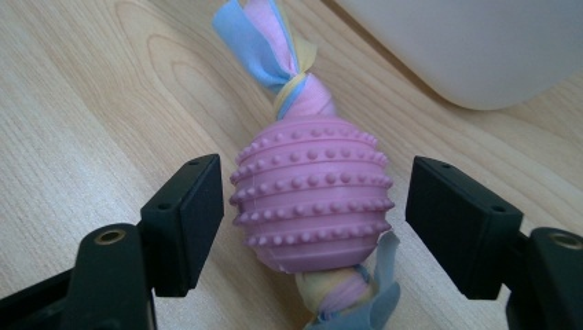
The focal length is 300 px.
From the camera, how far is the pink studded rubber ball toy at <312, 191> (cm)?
7.3 cm

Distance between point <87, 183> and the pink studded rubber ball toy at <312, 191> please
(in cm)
11.1 cm

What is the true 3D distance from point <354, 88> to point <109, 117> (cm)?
12.2 cm

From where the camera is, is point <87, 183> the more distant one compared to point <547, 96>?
no

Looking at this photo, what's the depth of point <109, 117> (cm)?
14.1 cm

